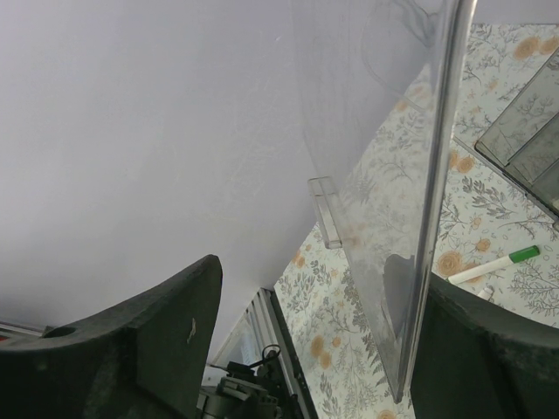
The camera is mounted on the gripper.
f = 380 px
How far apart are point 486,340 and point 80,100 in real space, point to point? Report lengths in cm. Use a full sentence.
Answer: The 3D distance between point 486,340 and point 80,100 comes to 79.7 cm.
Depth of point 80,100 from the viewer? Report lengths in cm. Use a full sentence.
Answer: Looking through the camera, point 80,100 is about 71.7 cm away.
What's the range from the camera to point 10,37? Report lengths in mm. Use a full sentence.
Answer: The distance from the camera to point 10,37 is 653 mm.
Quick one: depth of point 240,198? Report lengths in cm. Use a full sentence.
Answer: Seen from the camera, point 240,198 lies at a depth of 87.6 cm.
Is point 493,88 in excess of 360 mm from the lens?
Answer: yep
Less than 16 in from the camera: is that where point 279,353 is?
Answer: nope
